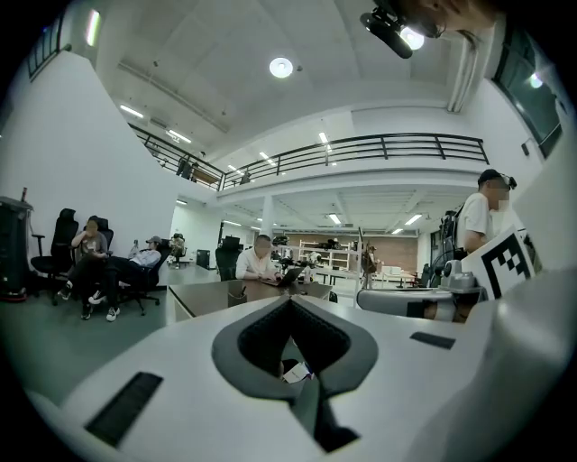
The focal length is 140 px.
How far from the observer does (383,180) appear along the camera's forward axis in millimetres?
2067

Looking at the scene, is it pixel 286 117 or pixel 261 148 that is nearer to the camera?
pixel 286 117

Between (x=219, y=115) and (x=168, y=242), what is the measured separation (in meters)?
5.37

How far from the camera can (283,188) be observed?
10.036 feet

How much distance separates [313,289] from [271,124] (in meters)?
4.87

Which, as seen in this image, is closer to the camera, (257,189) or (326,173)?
(326,173)

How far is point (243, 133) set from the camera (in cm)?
446.1

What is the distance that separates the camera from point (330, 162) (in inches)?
112.81

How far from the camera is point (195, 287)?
2.748 feet

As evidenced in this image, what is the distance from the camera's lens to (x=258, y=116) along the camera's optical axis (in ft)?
13.28

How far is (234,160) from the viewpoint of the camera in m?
6.73

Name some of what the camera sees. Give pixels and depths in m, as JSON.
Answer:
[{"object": "laptop", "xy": [291, 275], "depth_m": 1.245}, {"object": "pen holder", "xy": [236, 294], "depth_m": 0.654}]

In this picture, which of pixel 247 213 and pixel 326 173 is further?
pixel 247 213

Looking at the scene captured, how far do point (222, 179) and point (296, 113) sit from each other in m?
3.41

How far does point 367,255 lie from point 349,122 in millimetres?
4757

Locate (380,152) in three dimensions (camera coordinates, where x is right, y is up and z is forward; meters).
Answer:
(1.952, 1.703, 2.389)

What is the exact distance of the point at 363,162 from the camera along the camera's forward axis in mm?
2216

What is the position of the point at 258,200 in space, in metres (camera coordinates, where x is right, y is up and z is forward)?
(-0.908, 0.868, 3.837)
